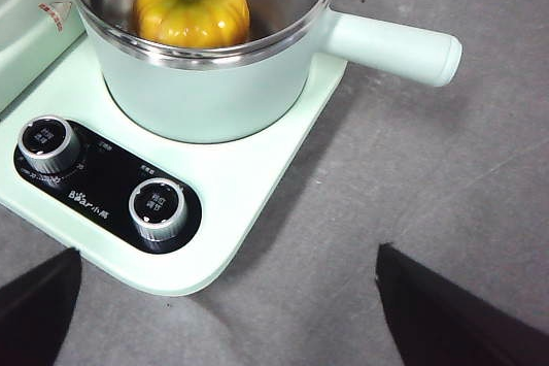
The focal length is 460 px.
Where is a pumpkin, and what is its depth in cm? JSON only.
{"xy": [191, 5], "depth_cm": 30.9}
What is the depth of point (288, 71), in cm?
28.0
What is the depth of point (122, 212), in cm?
28.8
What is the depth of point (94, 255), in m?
0.277
